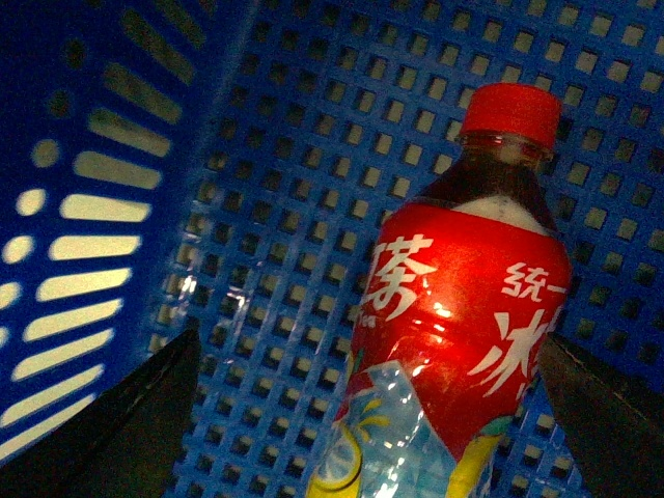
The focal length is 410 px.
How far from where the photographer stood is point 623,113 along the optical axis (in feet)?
0.55

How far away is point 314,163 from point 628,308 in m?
0.15

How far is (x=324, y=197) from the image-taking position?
18.1 centimetres

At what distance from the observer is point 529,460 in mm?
178

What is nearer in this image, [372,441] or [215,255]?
[372,441]

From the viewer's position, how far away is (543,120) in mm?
133

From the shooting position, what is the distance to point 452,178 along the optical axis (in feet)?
0.47

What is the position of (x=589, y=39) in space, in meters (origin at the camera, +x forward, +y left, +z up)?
(0.167, -0.105, 0.088)

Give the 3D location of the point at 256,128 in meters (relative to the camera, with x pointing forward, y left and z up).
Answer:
(0.180, 0.033, 0.055)

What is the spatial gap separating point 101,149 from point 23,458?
3.98 inches

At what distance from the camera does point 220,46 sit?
0.565ft

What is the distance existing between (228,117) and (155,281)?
80 millimetres

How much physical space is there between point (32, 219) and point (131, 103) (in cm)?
5.0

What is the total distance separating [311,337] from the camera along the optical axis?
0.18 meters

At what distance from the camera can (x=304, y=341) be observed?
183mm

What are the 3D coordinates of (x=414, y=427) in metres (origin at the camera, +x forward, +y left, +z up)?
(0.127, -0.025, -0.054)

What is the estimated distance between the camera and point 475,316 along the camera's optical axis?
0.12 metres

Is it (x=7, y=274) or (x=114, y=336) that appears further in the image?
(x=114, y=336)

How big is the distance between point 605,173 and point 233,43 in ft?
0.54

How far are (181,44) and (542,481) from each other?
232mm

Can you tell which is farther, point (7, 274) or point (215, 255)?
point (215, 255)
